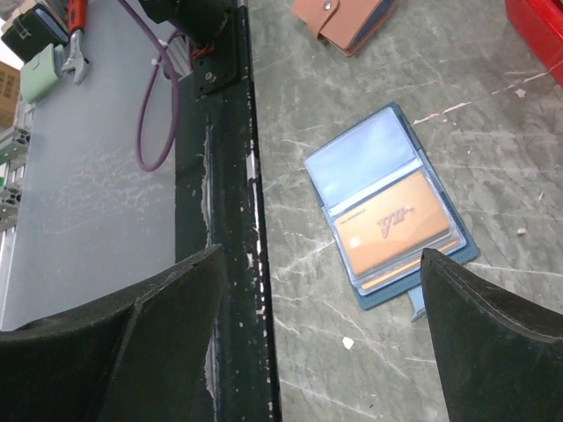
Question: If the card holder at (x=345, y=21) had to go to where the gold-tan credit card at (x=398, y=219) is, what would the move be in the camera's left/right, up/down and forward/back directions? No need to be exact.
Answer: 4cm right, then 20cm down, then 7cm back

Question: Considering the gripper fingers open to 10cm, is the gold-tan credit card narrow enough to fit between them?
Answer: yep

